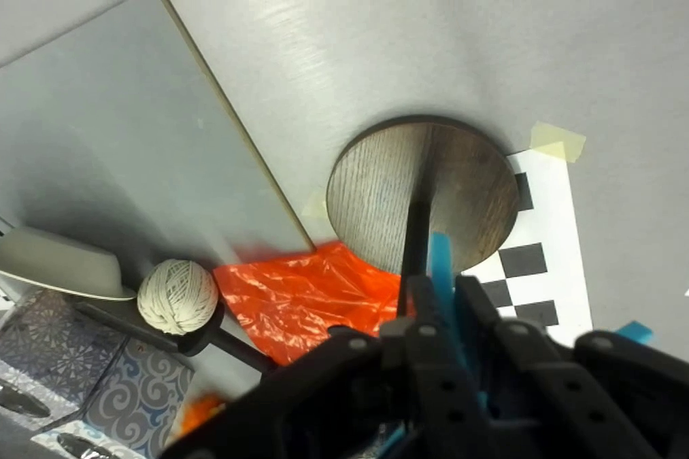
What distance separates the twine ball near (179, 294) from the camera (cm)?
50.3
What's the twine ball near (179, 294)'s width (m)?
0.076
